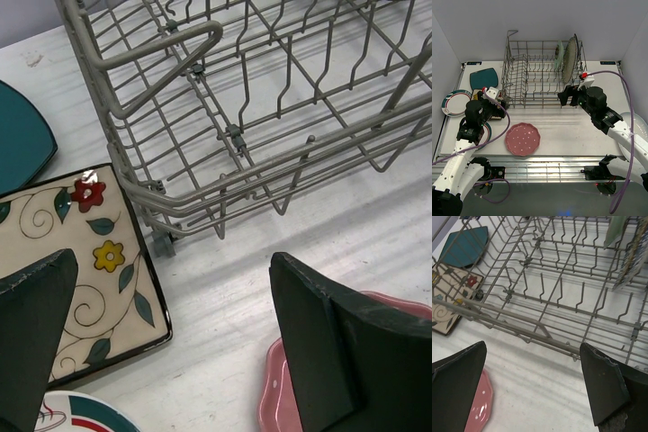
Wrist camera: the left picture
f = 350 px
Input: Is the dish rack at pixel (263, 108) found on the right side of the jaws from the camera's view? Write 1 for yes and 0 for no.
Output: 1
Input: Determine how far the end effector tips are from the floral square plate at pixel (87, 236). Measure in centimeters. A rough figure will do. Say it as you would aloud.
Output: twenty-four centimetres
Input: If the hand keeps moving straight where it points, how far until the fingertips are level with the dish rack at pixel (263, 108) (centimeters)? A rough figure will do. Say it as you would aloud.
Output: twenty-nine centimetres
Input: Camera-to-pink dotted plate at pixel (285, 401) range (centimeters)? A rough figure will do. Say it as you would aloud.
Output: twenty-nine centimetres
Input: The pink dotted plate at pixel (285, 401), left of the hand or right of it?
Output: right
